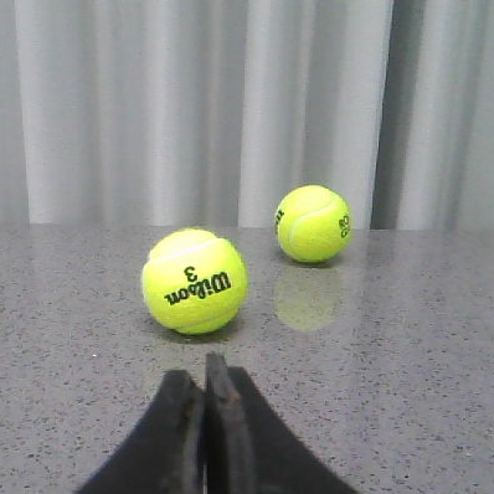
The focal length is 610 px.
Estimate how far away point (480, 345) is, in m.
0.39
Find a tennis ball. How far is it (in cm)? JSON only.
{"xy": [194, 278], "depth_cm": 36.4}
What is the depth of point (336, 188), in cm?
65.5
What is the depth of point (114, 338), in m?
0.39
